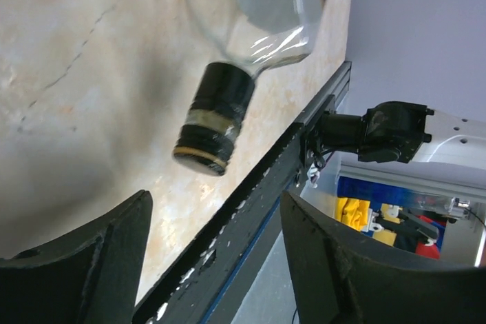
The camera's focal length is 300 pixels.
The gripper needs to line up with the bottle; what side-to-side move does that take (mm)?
It comes to 24mm to the right.
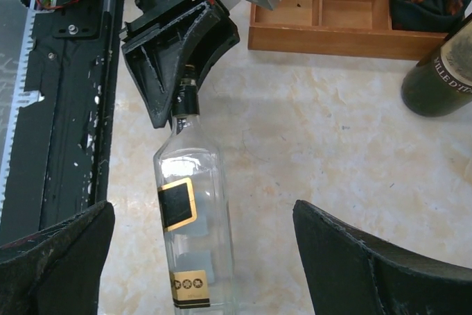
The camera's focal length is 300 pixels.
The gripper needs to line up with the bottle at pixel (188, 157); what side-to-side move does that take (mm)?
It comes to 18mm to the left.
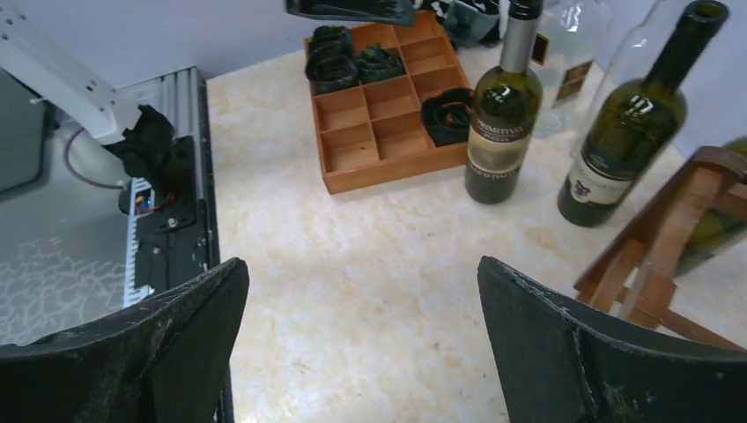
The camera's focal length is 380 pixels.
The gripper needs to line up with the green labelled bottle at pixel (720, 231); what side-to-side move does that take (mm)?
It comes to 316mm to the right.
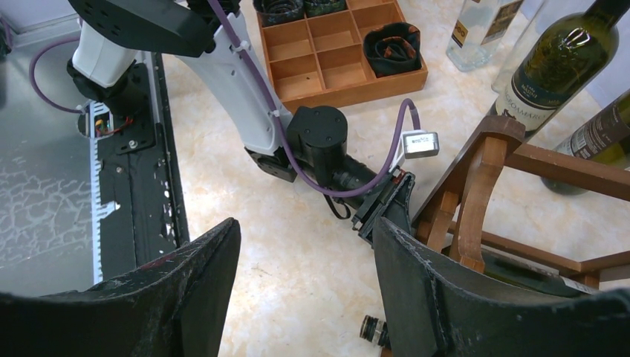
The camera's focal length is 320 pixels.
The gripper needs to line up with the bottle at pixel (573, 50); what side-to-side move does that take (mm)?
It comes to 283mm to the right.
